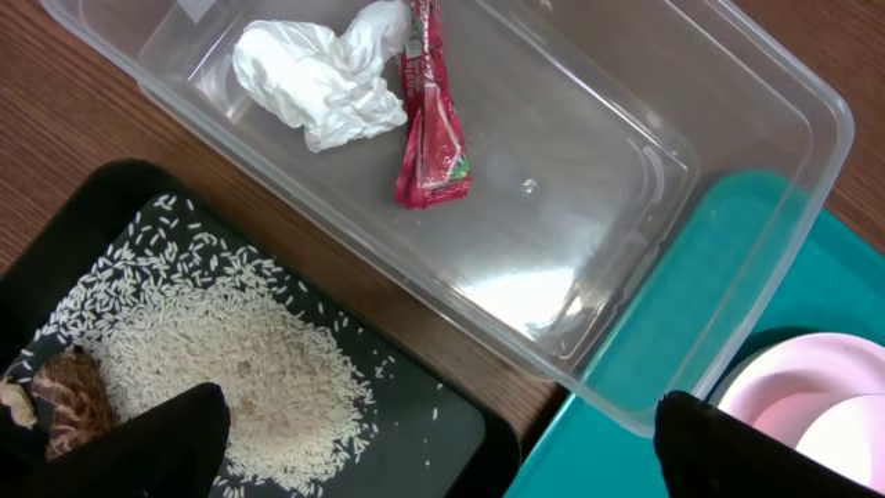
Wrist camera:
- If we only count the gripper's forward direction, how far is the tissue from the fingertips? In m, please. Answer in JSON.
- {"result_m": 0.165}
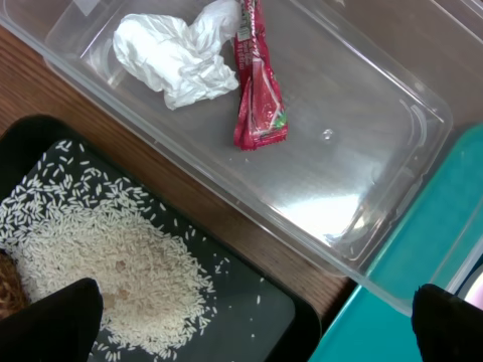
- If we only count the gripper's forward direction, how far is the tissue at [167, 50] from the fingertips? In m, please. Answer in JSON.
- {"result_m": 0.166}
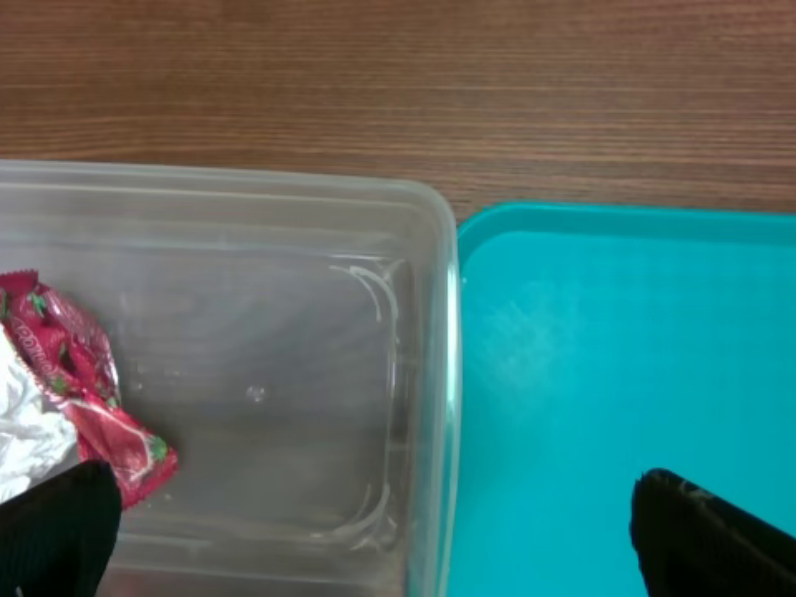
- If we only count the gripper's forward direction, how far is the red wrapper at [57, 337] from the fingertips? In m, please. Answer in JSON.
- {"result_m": 0.163}
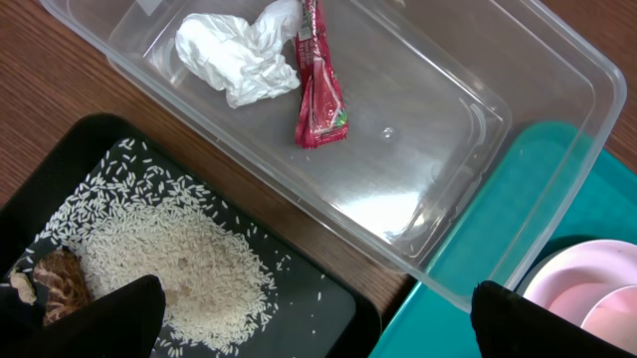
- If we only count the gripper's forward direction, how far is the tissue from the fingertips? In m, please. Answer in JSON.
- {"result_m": 0.166}
